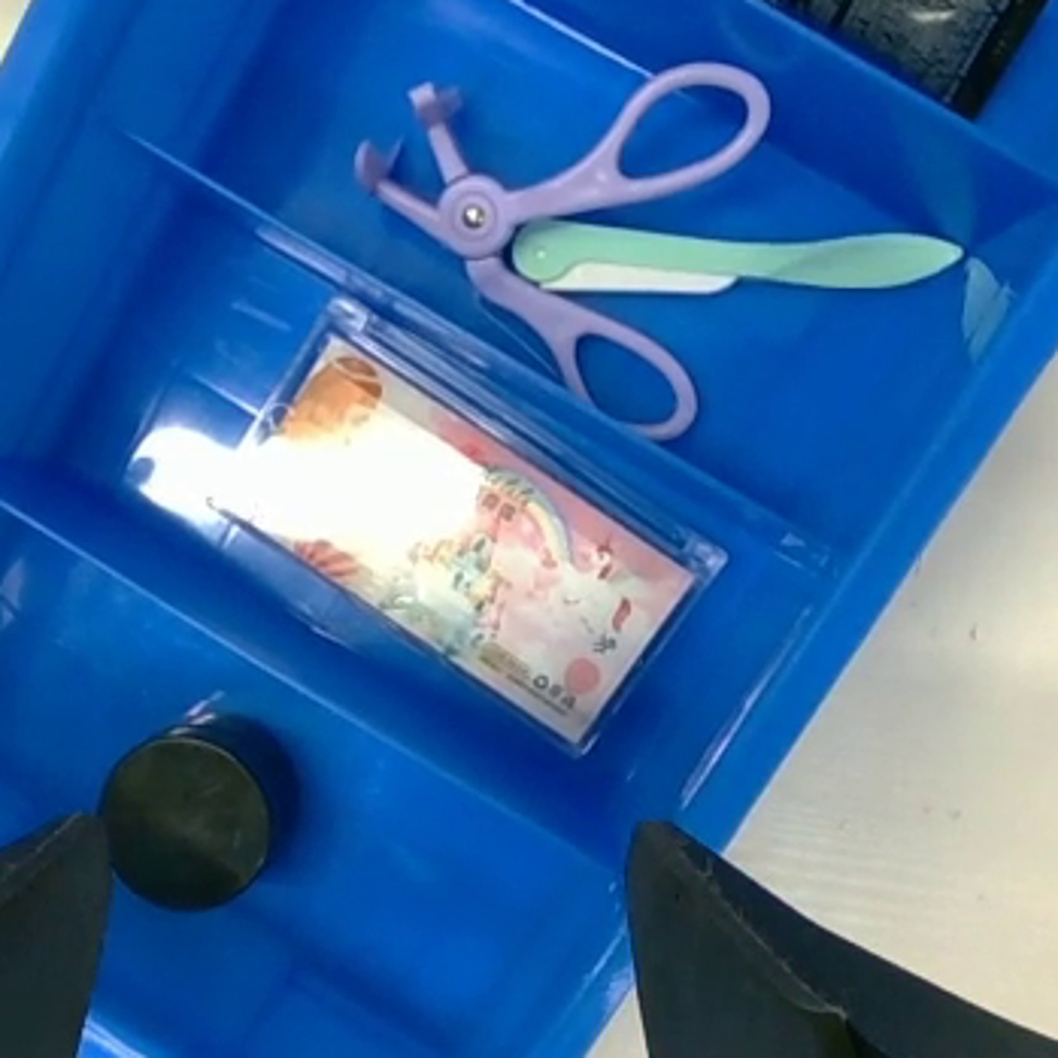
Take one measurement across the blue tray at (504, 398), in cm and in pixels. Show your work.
True size ≈ 19.5 cm
Endpoints: (8, 64), (860, 638)
Size in the image = sqrt((860 - 8)^2 + (638 - 64)^2) = 1027 px
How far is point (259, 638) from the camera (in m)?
0.275
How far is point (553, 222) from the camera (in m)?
0.286
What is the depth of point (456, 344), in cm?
29.5
